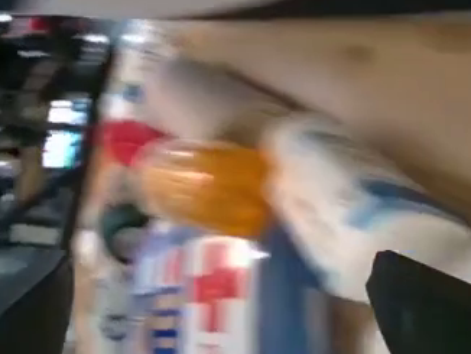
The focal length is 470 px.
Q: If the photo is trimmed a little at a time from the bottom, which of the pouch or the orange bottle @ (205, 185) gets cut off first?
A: the pouch
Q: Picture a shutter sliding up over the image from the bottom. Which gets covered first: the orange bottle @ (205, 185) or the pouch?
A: the pouch
